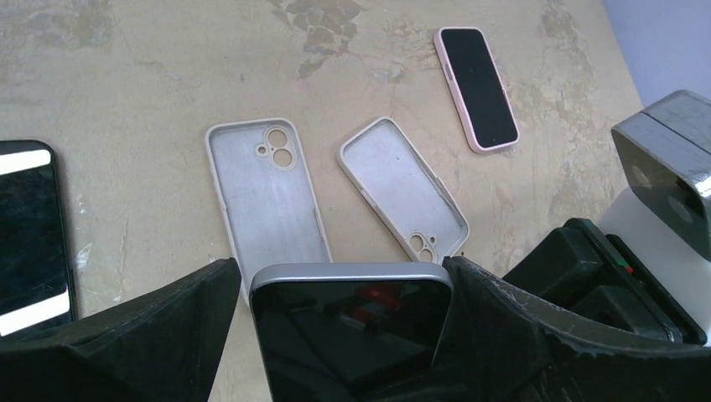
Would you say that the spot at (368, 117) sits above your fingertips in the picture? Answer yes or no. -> yes
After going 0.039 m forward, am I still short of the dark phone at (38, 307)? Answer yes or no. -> no
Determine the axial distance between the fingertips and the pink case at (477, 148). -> 0.233 m
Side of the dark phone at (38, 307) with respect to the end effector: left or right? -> left
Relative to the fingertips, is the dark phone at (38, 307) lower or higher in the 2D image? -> lower
